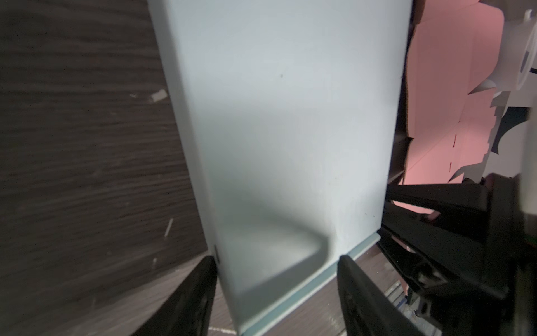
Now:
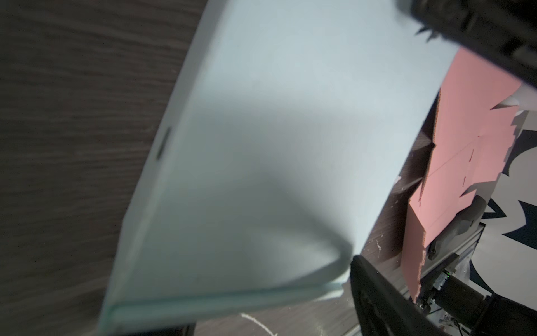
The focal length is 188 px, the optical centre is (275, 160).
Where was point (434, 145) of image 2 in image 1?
[410, 139]
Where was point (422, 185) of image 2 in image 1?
[403, 178]
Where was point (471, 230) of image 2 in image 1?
hidden
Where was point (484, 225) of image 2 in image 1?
hidden
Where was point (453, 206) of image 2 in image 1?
hidden
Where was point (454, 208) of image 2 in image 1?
hidden
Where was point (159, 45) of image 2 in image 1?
[92, 89]
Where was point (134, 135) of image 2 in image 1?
[79, 181]
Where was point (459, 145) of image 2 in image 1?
[439, 133]
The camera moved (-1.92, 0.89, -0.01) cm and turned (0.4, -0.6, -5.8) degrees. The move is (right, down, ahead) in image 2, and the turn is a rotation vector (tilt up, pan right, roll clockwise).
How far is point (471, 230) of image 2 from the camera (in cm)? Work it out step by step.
Match in image 1: hidden, so can't triangulate
Depth by eye ~ 46.9 cm
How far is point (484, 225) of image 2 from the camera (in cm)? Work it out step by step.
Match in image 1: hidden, so can't triangulate
Depth by eye ~ 54.2 cm
